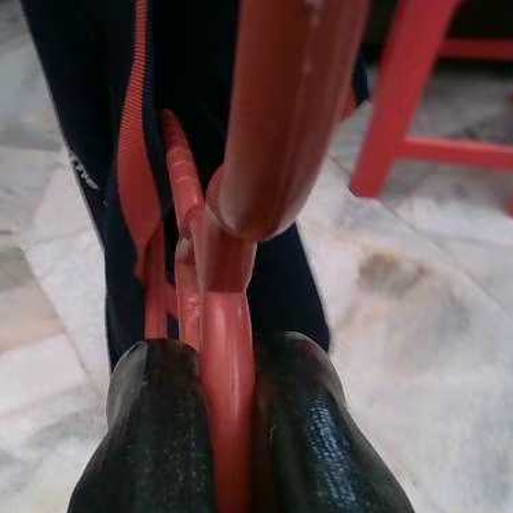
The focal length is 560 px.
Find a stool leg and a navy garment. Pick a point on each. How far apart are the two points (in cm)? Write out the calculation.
Stool leg: pixel (420, 25), depth ≈ 87.2 cm
Navy garment: pixel (72, 61), depth ≈ 17.8 cm
Gap across the image ≈ 56.3 cm
Depth gap = 87.2 - 17.8 = 69.4 cm
Distance = √(gap across the image² + depth gap²) = √(56.3² + 69.4²) = 89.4 cm
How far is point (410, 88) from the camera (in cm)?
94.4
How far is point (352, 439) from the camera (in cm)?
6.5
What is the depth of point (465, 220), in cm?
106.9
